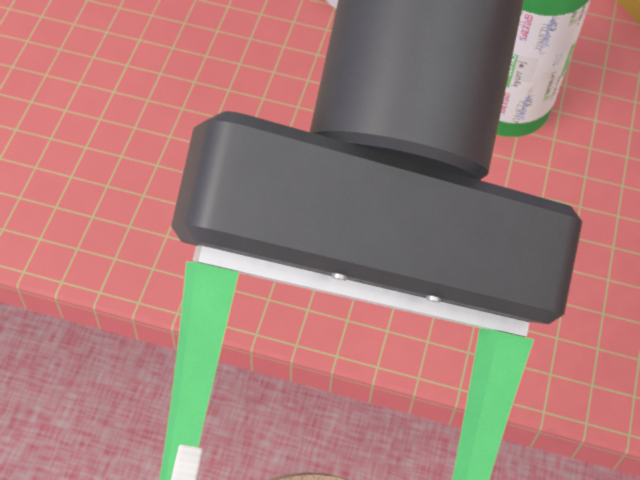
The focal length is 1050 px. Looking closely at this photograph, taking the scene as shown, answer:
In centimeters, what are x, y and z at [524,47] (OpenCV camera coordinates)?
(12.0, -11.3, 61.7)

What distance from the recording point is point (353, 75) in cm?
33.5

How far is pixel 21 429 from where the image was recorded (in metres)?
1.43

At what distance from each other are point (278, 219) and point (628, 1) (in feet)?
1.67

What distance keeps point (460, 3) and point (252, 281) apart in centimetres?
32.0

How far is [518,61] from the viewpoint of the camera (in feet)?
2.06

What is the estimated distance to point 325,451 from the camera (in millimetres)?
1426

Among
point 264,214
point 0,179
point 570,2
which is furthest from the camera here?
point 0,179

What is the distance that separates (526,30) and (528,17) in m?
0.01

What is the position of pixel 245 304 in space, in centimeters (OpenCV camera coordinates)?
(-4.4, 3.8, 61.5)

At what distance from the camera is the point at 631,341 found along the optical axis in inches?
24.10

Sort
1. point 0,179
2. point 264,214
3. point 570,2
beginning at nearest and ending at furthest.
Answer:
1. point 264,214
2. point 570,2
3. point 0,179

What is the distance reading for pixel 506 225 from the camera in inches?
13.75

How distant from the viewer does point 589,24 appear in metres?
0.74

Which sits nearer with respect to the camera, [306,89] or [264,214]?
[264,214]

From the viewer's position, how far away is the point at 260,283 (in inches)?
24.53

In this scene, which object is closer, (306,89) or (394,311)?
(394,311)

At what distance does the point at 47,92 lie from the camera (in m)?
0.69

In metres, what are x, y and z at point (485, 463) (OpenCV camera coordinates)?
(0.057, 0.077, 0.363)

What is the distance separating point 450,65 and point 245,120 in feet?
0.22

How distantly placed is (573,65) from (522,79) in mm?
100

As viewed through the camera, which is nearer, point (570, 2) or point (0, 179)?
point (570, 2)

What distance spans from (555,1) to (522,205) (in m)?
0.27
